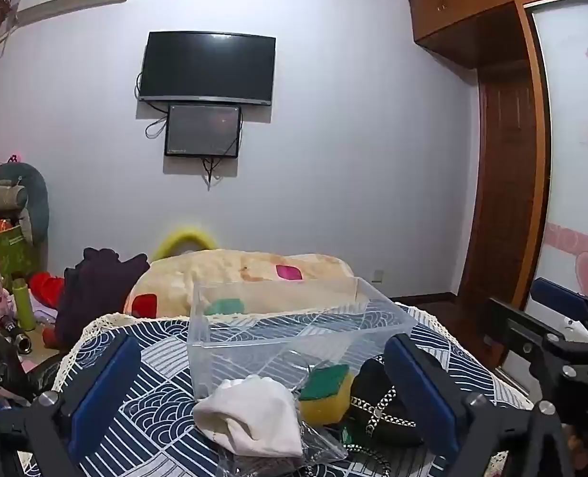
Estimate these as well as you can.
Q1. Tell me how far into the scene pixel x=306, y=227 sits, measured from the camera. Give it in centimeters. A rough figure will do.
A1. approximately 180cm

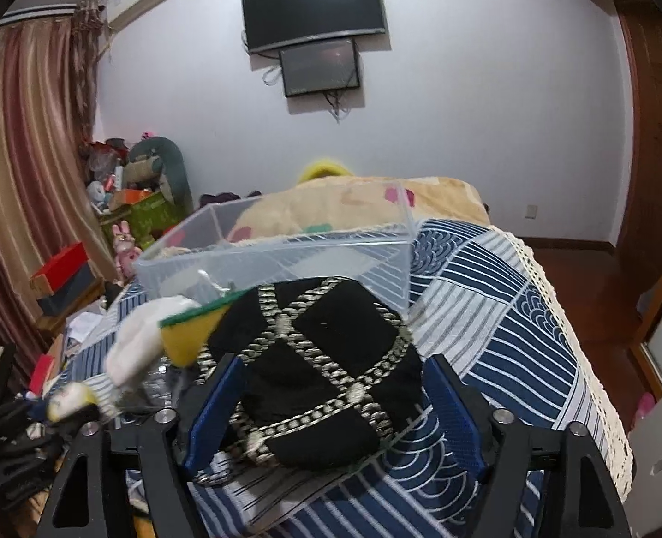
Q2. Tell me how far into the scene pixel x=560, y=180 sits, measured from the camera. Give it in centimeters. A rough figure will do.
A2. approximately 130cm

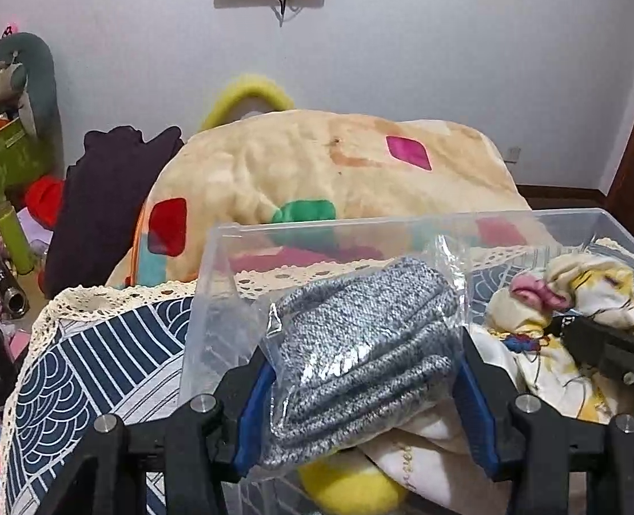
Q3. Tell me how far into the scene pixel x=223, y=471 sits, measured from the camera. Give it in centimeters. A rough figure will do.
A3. approximately 7cm

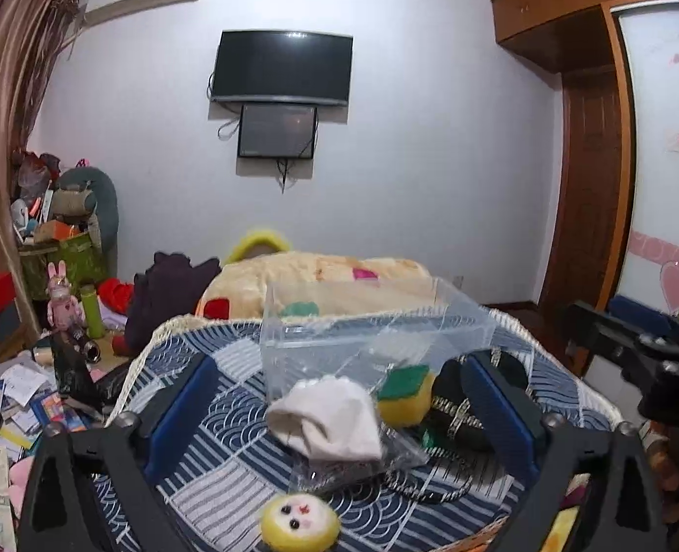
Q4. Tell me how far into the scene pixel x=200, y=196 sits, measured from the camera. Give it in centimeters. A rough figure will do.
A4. approximately 148cm

